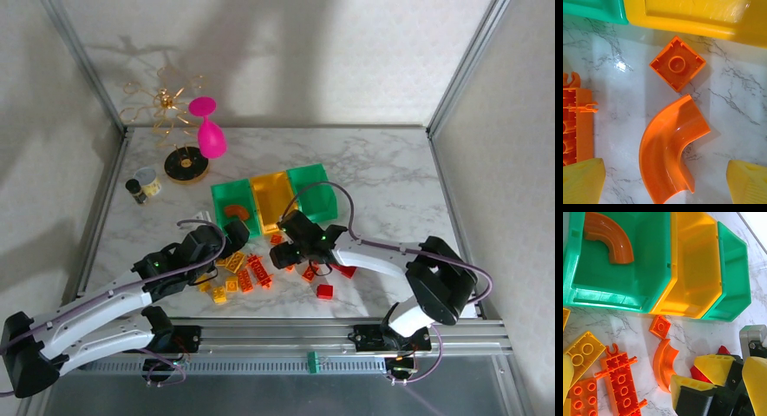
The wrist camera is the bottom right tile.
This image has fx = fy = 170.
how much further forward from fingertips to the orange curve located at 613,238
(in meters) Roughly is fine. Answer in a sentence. Looking down the gripper's axis, the fingertips are behind the orange curve located at 613,238 by 0.19 m.
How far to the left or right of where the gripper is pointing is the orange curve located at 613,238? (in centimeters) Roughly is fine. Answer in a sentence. The lateral shift required before the jaws line up with the orange curve located at 613,238 is 6 cm left.
